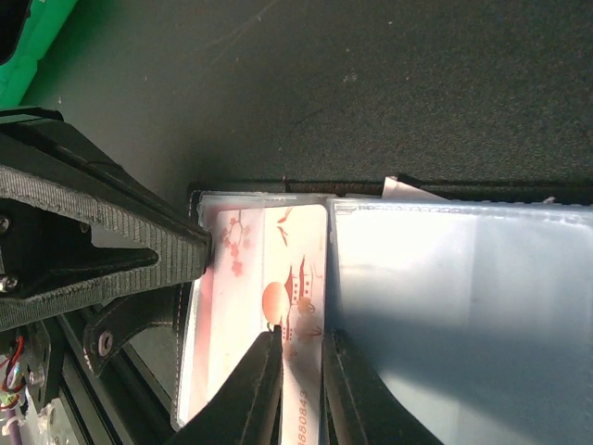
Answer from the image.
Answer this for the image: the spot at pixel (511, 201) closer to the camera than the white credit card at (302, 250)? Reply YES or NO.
YES
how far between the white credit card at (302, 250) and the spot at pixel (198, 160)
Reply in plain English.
Close to 2.9 in.
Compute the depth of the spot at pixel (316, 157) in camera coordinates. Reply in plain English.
Maybe 4.3 in.
